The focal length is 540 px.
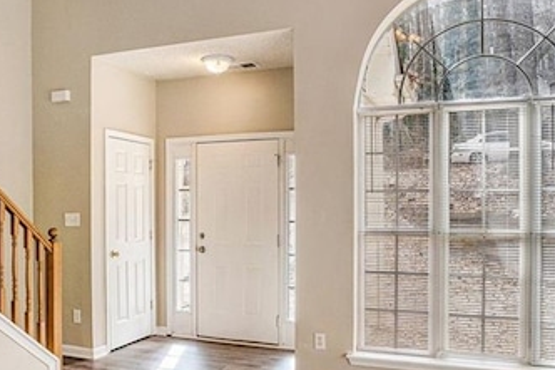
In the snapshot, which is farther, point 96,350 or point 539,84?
point 96,350

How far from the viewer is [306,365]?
3914 millimetres

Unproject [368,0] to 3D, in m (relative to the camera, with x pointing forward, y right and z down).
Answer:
(3.84, 0.63, -1.28)

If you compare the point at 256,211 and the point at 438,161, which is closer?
the point at 438,161

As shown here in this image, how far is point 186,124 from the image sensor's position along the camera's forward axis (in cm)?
551

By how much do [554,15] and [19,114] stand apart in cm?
435

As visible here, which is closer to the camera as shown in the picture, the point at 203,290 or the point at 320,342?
the point at 320,342

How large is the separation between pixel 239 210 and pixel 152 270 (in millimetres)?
1160

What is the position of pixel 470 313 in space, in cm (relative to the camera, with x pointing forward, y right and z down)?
(368, 131, 88)

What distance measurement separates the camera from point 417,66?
12.8 ft

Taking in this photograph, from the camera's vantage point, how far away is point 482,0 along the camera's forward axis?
3.74 meters

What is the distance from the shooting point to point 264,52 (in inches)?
182

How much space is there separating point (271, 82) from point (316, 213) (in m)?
1.75

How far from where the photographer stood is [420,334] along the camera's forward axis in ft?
12.4

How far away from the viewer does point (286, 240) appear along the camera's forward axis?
510cm

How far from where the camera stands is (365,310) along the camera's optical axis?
3.88 m

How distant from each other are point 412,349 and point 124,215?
2905 mm

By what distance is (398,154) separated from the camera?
12.6 ft

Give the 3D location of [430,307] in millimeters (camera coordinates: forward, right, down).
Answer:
(3755, 1057, 849)

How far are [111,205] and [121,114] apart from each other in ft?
2.83

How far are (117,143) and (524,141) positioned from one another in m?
3.45
